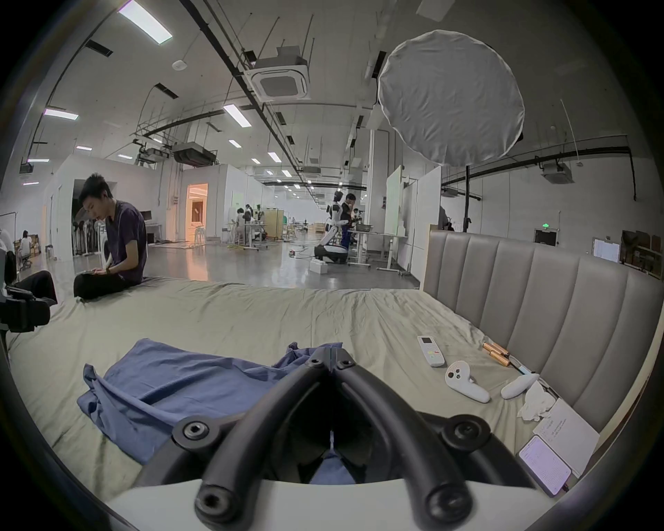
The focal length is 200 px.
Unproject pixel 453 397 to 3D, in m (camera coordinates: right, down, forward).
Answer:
(0.264, 0.285, 0.310)

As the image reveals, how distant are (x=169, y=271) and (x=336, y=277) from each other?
3081 millimetres

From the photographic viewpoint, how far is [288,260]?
4.218 m

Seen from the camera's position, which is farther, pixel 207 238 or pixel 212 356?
pixel 207 238

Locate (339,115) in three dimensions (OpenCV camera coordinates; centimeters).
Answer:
(23.3, -497.2, 528.5)

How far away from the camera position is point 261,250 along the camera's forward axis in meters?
5.168

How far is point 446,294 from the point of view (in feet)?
2.597

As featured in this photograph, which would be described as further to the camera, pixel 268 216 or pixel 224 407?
pixel 268 216

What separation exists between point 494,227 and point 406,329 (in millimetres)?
8670

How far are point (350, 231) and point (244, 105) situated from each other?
12.971 ft

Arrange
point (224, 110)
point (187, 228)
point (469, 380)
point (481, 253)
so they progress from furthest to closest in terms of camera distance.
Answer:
point (187, 228) > point (224, 110) > point (481, 253) > point (469, 380)

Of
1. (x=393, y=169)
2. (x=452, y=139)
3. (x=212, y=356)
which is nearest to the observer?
(x=212, y=356)

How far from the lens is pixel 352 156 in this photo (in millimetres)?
6595

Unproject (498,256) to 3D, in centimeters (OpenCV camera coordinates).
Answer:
(55.6, -3.2, 50.2)

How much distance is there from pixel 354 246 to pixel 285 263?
6.833ft

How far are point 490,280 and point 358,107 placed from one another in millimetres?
5594

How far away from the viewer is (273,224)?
6702mm

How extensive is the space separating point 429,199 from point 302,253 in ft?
10.984

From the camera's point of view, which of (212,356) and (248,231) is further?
(248,231)

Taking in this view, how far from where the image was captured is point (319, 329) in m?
0.602

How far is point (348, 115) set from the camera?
5.233 m

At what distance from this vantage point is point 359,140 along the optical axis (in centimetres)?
604.7

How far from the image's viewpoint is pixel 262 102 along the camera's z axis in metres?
3.477
